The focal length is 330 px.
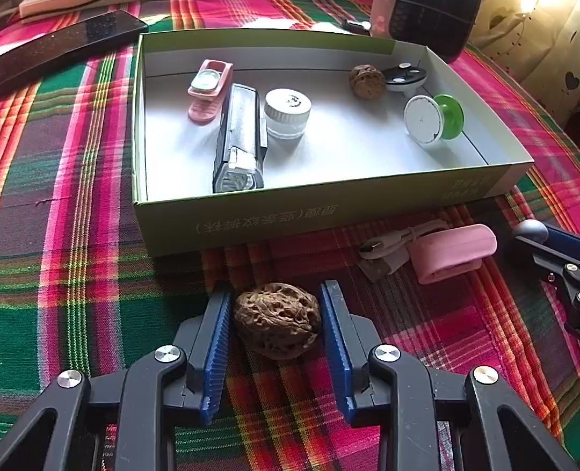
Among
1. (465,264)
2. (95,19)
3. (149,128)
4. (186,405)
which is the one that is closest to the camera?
(186,405)

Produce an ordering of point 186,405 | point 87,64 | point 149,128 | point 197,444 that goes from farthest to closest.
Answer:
point 87,64
point 149,128
point 197,444
point 186,405

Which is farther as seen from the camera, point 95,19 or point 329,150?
point 95,19

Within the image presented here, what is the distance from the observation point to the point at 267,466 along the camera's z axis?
0.098 metres

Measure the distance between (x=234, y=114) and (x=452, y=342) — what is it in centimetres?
15.1

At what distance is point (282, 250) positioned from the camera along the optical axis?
149mm

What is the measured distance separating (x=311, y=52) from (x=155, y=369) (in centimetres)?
23.4

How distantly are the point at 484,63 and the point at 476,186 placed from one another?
36.9 cm

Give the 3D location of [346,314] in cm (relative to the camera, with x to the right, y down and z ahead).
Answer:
(1.7, 2.5, 9.9)

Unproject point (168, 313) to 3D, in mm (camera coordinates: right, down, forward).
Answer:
(-47, 32, 122)

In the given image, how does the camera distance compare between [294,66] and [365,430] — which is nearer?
[365,430]

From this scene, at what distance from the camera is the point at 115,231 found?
13.5cm

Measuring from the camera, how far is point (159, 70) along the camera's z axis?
0.196 metres

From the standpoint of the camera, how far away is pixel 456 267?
0.146m

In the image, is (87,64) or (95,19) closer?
(87,64)

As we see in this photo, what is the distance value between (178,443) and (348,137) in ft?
0.613

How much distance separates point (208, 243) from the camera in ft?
0.439

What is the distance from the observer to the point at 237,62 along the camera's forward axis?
0.696 feet

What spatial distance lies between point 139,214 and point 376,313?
0.344ft

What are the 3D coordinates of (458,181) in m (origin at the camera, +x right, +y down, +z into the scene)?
(0.090, -0.027, 0.159)

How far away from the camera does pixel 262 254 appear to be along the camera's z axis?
0.145 meters

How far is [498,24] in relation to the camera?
47.0 centimetres

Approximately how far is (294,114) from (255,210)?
0.249ft
